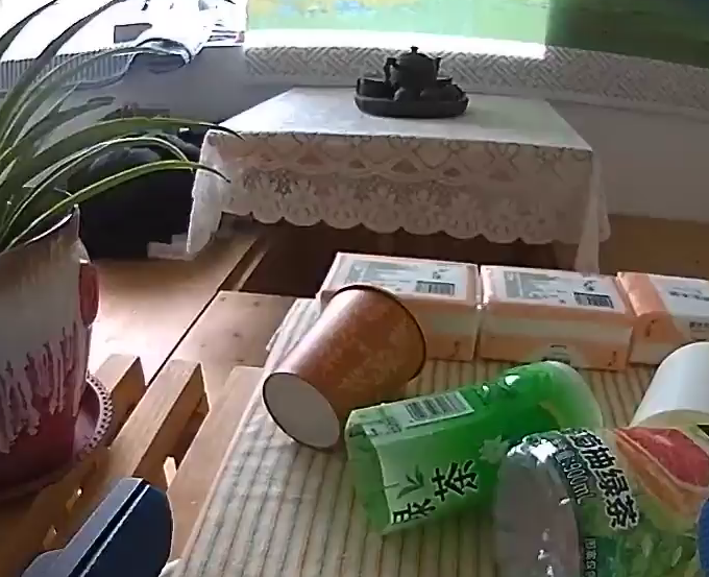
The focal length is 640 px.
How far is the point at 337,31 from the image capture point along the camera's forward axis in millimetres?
1683

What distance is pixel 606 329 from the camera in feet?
1.390

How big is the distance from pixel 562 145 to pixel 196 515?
0.938m

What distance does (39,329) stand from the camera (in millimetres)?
299

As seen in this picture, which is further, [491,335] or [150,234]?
[150,234]

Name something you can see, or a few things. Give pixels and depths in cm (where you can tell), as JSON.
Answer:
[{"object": "dark teapot", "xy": [413, 75], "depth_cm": 129.7}, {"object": "slatted wooden stand", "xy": [38, 503], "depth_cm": 33.2}, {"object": "small lace-covered table", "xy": [397, 164]}]

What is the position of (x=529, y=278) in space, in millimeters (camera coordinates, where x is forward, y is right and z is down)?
(471, 131, -8)

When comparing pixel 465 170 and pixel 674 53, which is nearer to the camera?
pixel 465 170

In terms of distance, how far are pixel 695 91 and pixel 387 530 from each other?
5.739ft

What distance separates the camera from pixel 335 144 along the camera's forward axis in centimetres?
111.5

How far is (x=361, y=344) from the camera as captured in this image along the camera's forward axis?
356 mm

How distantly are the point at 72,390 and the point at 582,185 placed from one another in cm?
94.5

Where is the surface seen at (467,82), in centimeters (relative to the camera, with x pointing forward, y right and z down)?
(169.1, 30.3, -56.9)

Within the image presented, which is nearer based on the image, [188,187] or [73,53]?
[188,187]

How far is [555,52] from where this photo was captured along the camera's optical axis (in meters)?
1.615

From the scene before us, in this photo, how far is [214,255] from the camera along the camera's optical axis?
144.4cm

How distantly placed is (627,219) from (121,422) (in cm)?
163.8

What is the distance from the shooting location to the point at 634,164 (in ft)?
5.609
